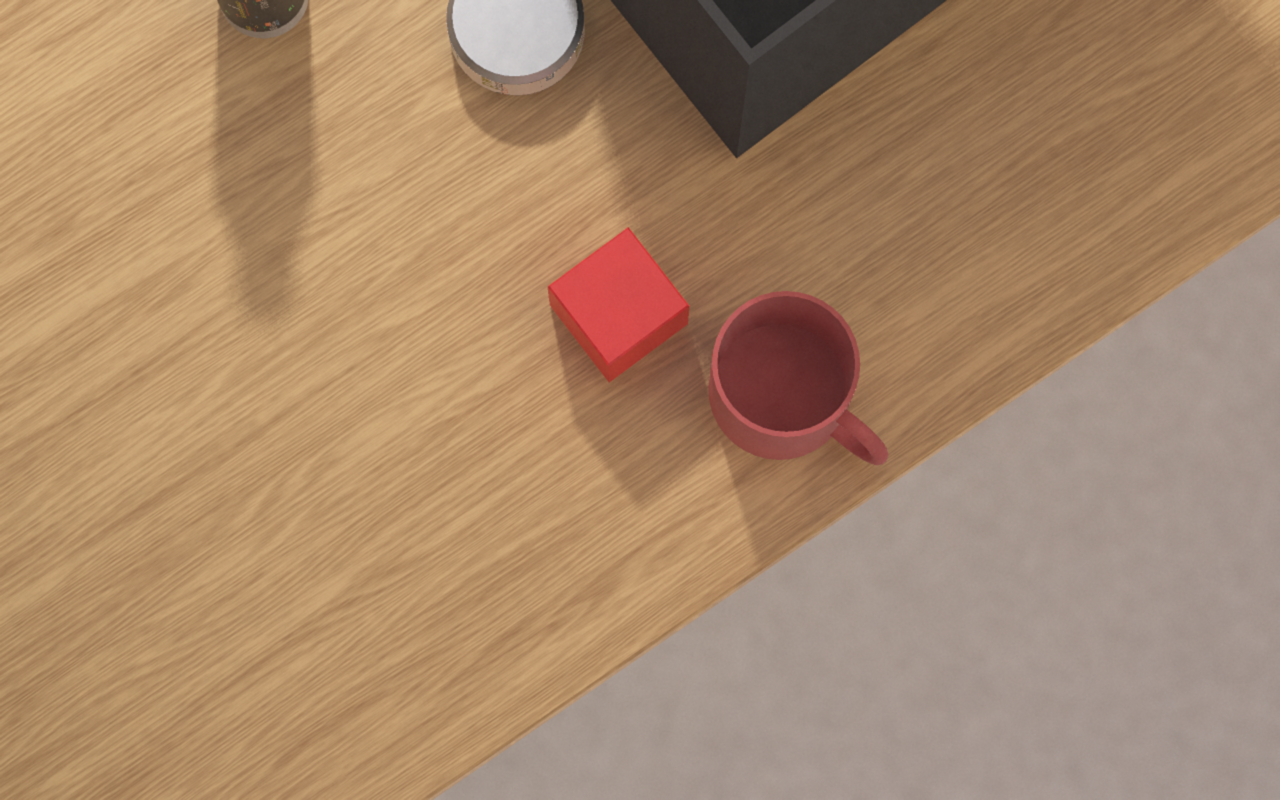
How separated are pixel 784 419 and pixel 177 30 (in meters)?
0.451

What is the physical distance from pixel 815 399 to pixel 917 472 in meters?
0.959

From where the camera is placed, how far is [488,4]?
6.529 ft

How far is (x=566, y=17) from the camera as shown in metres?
1.989

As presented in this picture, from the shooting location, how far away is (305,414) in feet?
6.507

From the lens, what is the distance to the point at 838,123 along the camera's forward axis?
2.014 metres

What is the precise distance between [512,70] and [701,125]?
0.408ft

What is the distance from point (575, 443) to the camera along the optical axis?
6.499 feet

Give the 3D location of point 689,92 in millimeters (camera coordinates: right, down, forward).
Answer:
(31, -190, 2000)

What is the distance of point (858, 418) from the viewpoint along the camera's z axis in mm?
1904

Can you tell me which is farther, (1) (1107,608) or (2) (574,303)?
(1) (1107,608)

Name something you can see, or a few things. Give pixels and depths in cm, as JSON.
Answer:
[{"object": "mug", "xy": [789, 379], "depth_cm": 198.4}]

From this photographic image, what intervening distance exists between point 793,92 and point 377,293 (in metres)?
0.285

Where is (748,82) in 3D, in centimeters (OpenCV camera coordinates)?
(6.2, -18.0, 183.3)

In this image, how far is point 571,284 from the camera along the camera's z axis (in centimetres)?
193.5

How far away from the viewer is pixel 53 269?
6.554 ft

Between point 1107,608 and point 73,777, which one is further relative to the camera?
point 1107,608
